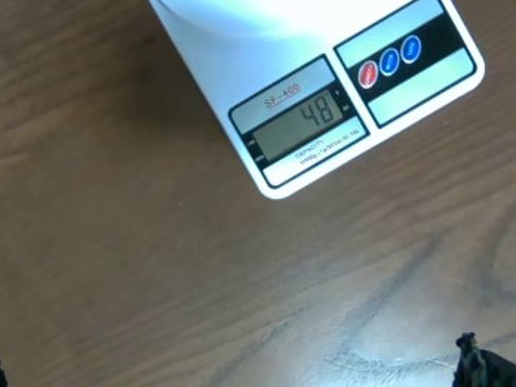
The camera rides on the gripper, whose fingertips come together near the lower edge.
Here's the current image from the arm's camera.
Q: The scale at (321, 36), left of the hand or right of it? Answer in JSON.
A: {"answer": "right"}
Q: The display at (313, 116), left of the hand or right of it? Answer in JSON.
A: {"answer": "right"}
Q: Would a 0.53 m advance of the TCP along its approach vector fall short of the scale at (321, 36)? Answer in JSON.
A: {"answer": false}
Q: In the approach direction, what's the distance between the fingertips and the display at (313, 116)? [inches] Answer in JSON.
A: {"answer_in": 8.2}
